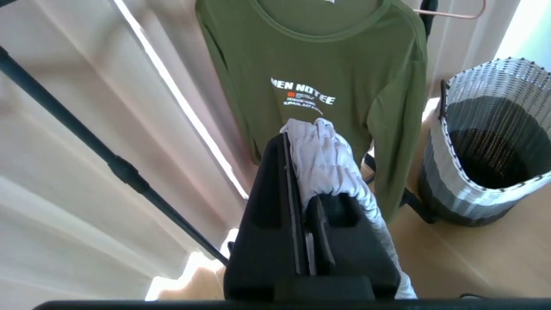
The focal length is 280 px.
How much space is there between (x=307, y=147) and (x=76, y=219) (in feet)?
2.626

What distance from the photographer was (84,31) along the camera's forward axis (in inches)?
19.58

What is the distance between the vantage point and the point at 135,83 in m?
0.589

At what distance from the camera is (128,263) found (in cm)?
101.5

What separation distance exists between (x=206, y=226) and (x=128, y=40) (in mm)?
739

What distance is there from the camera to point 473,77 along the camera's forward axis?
95.4 centimetres

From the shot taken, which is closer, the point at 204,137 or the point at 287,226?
the point at 287,226

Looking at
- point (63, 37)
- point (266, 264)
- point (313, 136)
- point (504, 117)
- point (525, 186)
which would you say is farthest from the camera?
point (504, 117)

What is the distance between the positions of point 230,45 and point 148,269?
91.9 cm

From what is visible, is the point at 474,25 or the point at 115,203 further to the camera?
the point at 474,25

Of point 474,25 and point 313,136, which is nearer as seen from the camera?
point 313,136

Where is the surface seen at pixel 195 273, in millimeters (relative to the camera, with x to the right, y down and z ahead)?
(-326, 511, 1205)

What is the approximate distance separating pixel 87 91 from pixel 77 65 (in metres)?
0.055

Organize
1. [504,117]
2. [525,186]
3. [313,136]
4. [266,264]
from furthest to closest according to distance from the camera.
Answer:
[504,117], [525,186], [313,136], [266,264]

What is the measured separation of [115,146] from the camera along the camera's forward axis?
26.12 inches

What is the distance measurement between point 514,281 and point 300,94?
3.243 ft

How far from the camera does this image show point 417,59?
1.357 feet

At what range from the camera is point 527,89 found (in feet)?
3.036

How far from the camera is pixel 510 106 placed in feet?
3.261

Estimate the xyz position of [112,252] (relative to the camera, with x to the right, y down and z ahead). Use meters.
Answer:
(-0.517, 0.323, 0.916)

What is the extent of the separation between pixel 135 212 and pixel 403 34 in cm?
83.5

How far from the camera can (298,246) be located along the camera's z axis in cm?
8.0

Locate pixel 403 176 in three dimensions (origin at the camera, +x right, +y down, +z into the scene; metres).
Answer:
(0.298, 0.052, 0.638)
